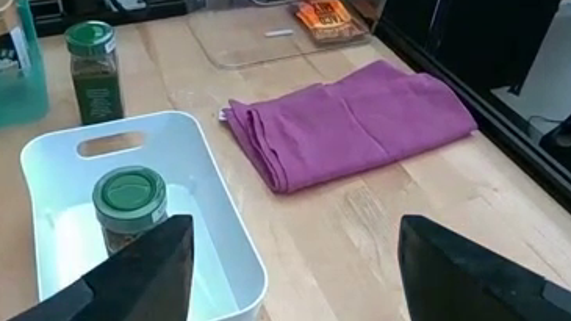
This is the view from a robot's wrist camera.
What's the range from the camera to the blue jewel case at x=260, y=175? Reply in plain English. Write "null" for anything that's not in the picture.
null
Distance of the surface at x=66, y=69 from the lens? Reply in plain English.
58.3 centimeters from the camera.
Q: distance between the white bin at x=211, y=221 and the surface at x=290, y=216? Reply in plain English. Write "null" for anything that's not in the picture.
I'd say 7.8 centimeters.
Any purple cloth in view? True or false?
True.
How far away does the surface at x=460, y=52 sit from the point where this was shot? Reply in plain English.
About 187.1 centimeters.
